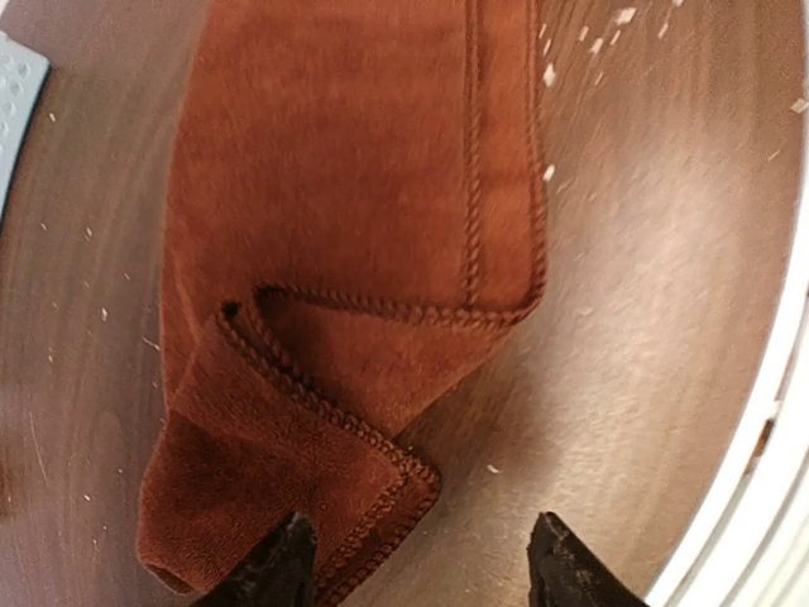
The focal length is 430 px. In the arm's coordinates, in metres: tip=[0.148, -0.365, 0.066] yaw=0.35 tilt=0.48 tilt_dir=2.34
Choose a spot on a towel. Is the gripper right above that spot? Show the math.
Towel: pixel (355, 249)
Spot straight below the gripper: (451, 464)
Gap right in the image ≈ -0.035 m
Gap up in the image ≈ 0.078 m
Image right, in the arm's axes = (cos(yaw), sin(yaw)) = (cos(0.35), sin(0.35)) = (0.939, 0.343)
Image up, in the arm's axes = (-sin(yaw), cos(yaw)) = (-0.343, 0.939)
Move = gap right · image right + gap up · image up = -0.035 · (0.939, 0.343) + 0.078 · (-0.343, 0.939) = (-0.060, 0.061) m
New position = tip + move = (0.148, -0.365) + (-0.060, 0.061) = (0.088, -0.304) m
Length of the move = √((-0.060)² + 0.061²) = 0.086 m
Lined up (within 0.02 m)? 0.086 ≥ 0.02, so no
